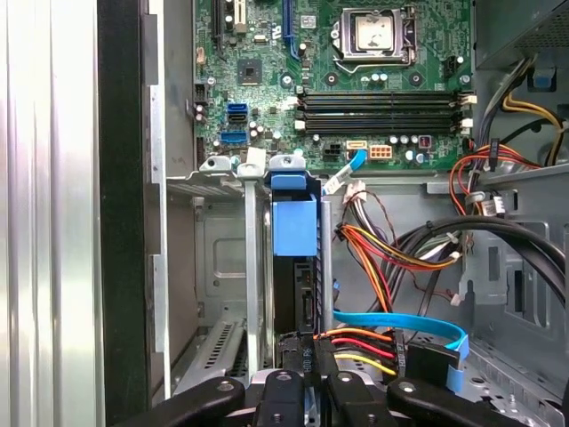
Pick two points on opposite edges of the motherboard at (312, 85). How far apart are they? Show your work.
Physical size ≈ 24.5 cm
Opposite edges: (195, 85), (470, 85)
Size in the image = 470 - 195 = 275 px
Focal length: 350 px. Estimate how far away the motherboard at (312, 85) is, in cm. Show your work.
Depth = focal length · physical size / size in the image = 350 · 24.5 / 275 = 31.2 cm
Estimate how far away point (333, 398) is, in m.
0.106
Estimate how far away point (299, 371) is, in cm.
12.9
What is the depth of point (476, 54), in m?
0.321
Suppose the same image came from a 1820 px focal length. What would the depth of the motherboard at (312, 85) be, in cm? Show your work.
Depth = focal length · physical size / size in the image = 1820 · 24.5 / 275 = 162.1 cm
